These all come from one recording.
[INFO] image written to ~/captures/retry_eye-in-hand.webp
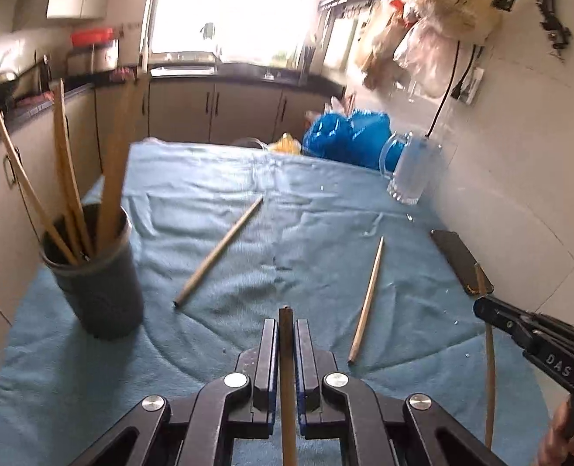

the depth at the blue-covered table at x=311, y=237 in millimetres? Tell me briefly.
Its depth is about 382 millimetres.

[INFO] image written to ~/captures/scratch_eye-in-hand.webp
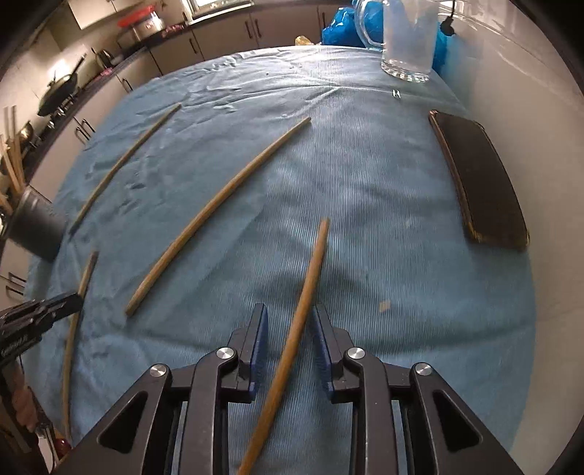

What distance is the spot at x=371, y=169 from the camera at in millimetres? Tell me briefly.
Looks like 161 millimetres.

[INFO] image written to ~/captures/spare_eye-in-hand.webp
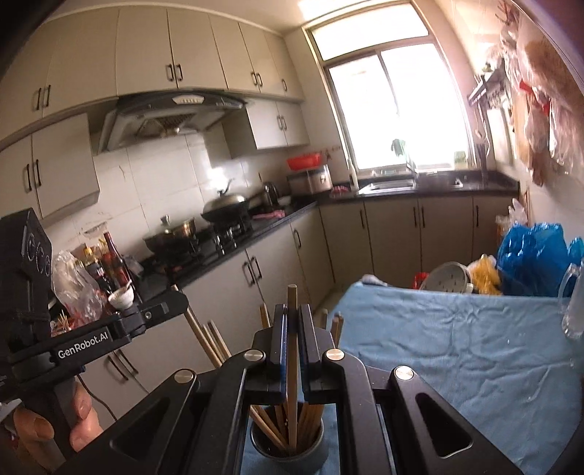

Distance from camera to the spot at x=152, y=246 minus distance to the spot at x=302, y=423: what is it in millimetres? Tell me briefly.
775 millimetres farther.

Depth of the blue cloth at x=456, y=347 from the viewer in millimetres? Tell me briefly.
The depth is 298 millimetres.

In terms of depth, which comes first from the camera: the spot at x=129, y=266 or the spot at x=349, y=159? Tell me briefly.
Going with the spot at x=129, y=266.

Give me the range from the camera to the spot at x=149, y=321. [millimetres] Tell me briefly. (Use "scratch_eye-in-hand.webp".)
That's 138 millimetres.

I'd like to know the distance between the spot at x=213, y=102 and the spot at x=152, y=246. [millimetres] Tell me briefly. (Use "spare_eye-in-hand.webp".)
I get 828 millimetres.

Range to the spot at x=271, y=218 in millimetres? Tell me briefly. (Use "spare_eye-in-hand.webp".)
Estimated at 1411 millimetres.

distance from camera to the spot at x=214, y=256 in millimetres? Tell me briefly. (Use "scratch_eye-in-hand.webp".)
The spot at x=214, y=256 sits about 150 millimetres away.

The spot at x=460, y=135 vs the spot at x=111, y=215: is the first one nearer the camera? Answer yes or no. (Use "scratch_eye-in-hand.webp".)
yes

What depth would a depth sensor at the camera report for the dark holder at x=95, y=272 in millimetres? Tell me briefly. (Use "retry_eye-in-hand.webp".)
It's 151 millimetres away.

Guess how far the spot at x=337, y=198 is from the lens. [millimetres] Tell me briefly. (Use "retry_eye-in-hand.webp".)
It's 492 millimetres away.

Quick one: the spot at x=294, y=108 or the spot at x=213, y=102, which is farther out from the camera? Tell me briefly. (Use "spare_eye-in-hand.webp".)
That would be the spot at x=294, y=108.

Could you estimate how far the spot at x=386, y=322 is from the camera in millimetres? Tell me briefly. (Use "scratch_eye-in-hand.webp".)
Its depth is about 119 millimetres.

